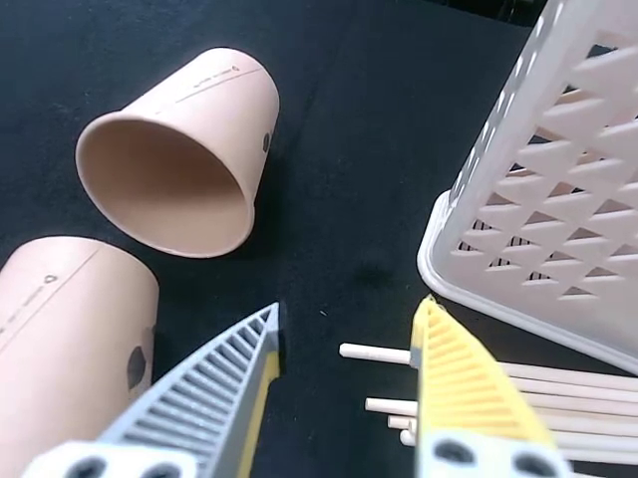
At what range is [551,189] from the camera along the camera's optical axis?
0.158 metres

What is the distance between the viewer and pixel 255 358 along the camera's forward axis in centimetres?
10.4

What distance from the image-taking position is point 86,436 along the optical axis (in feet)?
0.379

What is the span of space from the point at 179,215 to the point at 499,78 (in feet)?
0.806

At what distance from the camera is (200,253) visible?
20.4 centimetres

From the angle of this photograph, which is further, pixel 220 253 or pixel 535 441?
pixel 220 253

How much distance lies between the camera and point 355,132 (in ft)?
0.893

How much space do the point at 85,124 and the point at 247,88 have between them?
10.7cm

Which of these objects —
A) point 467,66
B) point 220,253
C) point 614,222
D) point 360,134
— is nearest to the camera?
point 614,222

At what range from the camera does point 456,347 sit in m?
0.107

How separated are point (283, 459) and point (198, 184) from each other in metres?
0.133

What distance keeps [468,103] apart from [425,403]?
257 mm

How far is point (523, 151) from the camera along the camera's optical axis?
0.153 m

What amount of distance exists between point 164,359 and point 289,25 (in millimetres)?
257

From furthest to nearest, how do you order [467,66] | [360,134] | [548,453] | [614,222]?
[467,66], [360,134], [614,222], [548,453]

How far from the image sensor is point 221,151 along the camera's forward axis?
16.6 centimetres

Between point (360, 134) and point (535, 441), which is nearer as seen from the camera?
point (535, 441)

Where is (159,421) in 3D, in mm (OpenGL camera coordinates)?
(-28, -35, -84)

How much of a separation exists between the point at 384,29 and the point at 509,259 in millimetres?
231

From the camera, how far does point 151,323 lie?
0.158m

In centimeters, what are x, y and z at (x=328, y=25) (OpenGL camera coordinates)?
(1.5, 15.5, -33.9)

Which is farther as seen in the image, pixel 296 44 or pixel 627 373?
pixel 296 44

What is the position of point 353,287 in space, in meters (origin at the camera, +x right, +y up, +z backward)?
(0.021, -0.025, -0.210)
